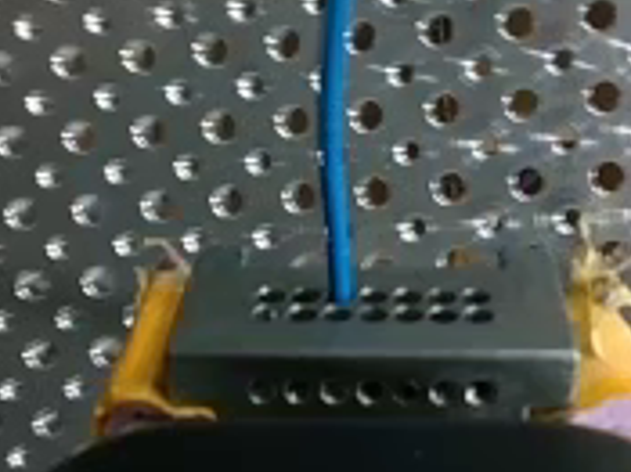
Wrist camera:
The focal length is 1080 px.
Report the depth value at point (52,376). Round it. Answer: 0.31m.
How much distance separates the camera from point (30,315)? Round it. Answer: 0.31m.
Who is nearer to the camera, point (394,354) or point (246,19)? Answer: Point (394,354).
Please compute the straight-line distance between point (246,19) and point (12,19). Round it. Answer: 0.07m.
the camera and point (12,19) less than 0.4m apart? (yes/no) Answer: Yes.
Depth estimate for point (156,149), please. Round it. Answer: 0.29m.
